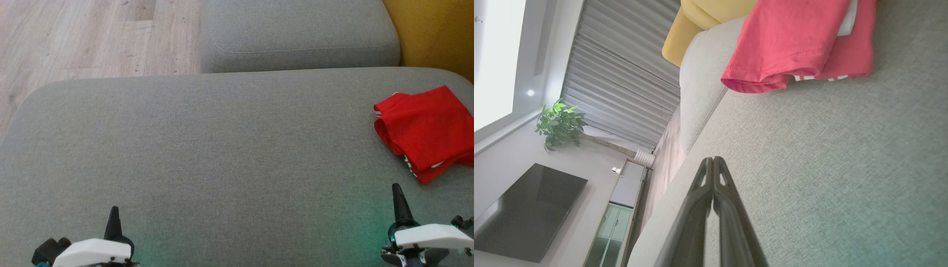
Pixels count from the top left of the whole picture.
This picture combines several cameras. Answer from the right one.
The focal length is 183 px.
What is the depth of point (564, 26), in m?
2.877
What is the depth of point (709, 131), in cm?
37.6
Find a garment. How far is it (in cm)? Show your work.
Position in the image: (793, 40)
Edges: (736, 46), (872, 46)
Span in the image = 872 - 736 = 136 px
True span ≈ 12.8 cm
Distance = focal length × true span / span in the image = 183 × 12.8 / 136 = 17.2 cm
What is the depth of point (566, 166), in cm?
275.3
